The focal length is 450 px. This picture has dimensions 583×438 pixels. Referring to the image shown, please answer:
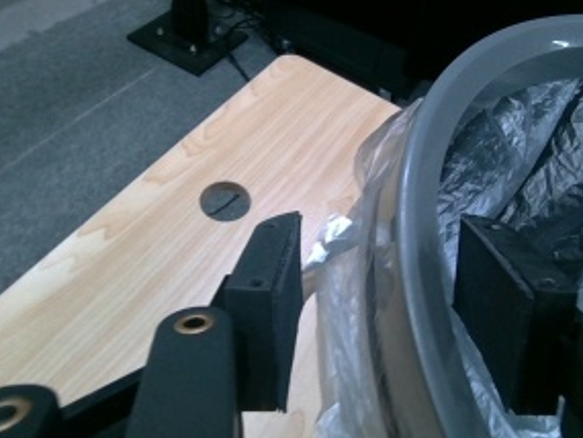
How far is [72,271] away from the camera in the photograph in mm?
393

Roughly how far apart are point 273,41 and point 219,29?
0.193m

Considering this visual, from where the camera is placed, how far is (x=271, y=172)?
47.5 cm

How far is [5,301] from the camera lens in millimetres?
374

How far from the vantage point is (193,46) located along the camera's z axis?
1571 millimetres

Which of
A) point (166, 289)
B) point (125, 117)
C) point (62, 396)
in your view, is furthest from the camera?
point (125, 117)

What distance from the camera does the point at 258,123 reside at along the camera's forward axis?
51.4cm

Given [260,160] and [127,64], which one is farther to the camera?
[127,64]

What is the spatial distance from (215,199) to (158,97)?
1.112m

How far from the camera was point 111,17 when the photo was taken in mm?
1652

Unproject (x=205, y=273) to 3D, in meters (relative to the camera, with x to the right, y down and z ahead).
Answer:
(-0.075, 0.048, 0.403)

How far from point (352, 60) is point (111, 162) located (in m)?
0.802

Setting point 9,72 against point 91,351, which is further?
point 9,72

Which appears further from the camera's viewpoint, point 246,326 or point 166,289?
point 166,289

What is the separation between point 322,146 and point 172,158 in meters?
0.160

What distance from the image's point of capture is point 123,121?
1372 millimetres

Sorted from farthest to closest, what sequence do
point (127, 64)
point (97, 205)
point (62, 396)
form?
point (127, 64)
point (97, 205)
point (62, 396)

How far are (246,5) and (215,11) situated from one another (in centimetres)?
12.2

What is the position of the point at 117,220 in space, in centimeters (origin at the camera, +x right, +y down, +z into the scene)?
(-15.7, 0.1, 42.5)

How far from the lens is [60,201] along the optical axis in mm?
1198

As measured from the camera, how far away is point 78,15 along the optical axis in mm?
1640

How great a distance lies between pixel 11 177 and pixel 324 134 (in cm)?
103.7

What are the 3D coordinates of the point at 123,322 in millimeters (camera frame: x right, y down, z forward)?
(-133, 83, 372)
